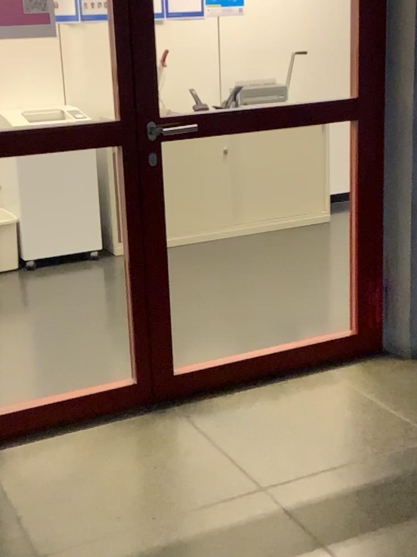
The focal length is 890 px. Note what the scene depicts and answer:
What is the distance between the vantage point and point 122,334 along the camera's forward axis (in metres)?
4.23

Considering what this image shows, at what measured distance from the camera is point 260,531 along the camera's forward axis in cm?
260

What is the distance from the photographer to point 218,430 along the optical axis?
3225 millimetres

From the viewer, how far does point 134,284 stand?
3.33 meters

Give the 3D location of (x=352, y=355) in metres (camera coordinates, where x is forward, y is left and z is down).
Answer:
(3.79, -0.61, 0.32)

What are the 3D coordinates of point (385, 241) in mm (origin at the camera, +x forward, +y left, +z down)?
(3692, -736, -153)

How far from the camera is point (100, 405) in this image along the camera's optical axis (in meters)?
3.36

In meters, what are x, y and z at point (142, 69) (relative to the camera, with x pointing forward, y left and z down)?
(3.11, 0.23, -0.74)

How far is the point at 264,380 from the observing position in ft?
11.9

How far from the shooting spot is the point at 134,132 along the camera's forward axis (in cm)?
314

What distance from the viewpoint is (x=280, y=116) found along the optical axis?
3.51 meters

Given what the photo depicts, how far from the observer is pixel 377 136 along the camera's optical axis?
3559mm
